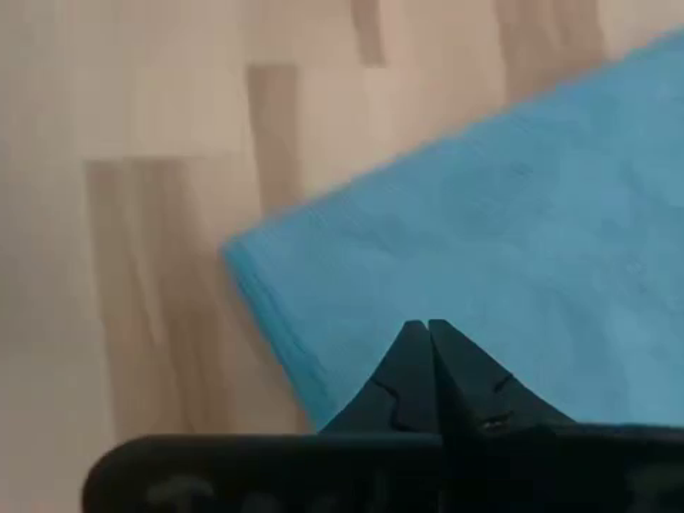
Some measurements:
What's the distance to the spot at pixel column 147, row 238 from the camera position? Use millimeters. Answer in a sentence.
The camera is separated from the spot at pixel column 147, row 238 by 124 millimeters.

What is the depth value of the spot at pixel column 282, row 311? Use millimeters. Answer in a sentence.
The spot at pixel column 282, row 311 lies at roughly 129 millimeters from the camera.

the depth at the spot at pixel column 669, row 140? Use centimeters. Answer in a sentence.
The distance from the camera to the spot at pixel column 669, row 140 is 16.8 centimeters.

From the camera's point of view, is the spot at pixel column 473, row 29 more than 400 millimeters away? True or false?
false

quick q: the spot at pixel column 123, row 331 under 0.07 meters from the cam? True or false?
false

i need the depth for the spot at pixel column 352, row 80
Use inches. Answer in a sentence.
Looking through the camera, the spot at pixel column 352, row 80 is about 5.6 inches away.

